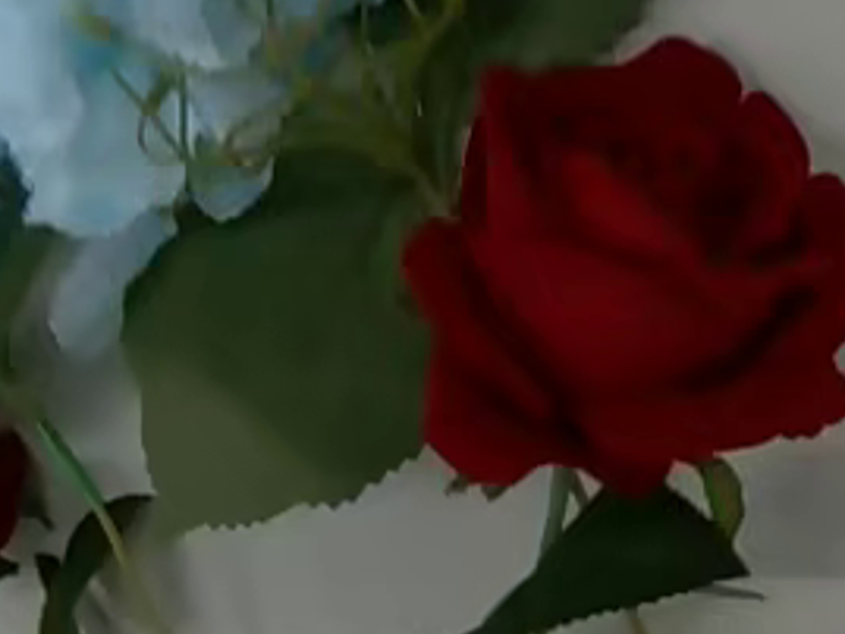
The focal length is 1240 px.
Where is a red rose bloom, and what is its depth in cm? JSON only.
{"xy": [636, 271], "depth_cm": 20.4}
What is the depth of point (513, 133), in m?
0.210
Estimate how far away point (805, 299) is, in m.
0.211
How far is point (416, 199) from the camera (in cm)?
28.8
